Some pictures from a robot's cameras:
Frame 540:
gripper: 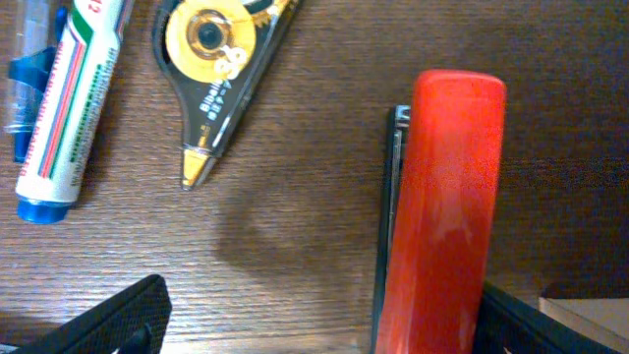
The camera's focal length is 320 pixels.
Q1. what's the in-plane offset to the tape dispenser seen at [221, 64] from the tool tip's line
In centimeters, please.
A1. Shift it 3.0cm to the left and 6.0cm up.

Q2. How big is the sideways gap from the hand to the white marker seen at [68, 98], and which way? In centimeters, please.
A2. Roughly 7.9cm to the left for the white marker seen at [68, 98].

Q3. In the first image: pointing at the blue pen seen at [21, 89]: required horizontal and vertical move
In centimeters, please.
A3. Go 10.0cm to the left and 5.2cm up.

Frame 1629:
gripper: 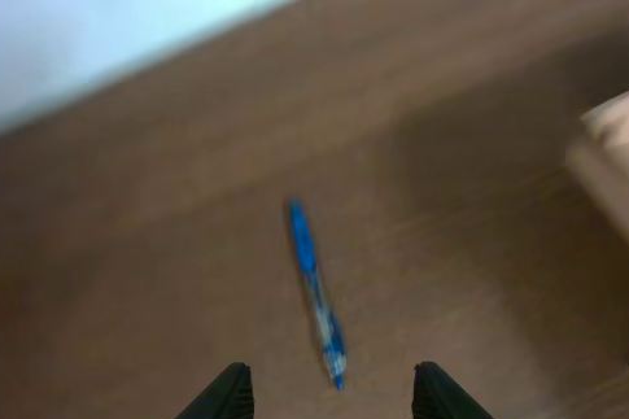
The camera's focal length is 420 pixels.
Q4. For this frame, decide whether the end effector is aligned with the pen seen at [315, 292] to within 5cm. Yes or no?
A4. No

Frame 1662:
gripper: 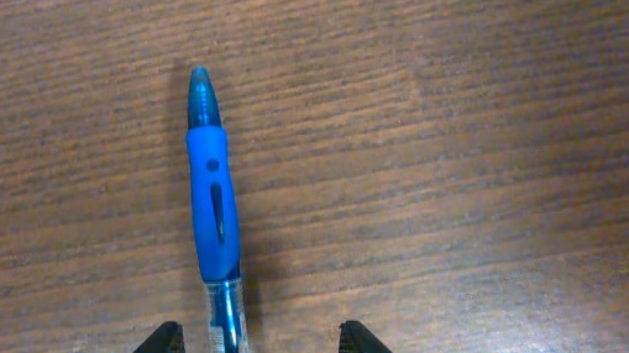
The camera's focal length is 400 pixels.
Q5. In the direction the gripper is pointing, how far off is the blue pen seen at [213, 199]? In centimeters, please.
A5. I'd say 2.3cm.

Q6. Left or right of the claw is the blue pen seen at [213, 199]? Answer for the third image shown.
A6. I'd say left.

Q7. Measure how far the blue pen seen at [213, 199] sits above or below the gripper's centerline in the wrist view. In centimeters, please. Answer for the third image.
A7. Target offset 2.7cm up.

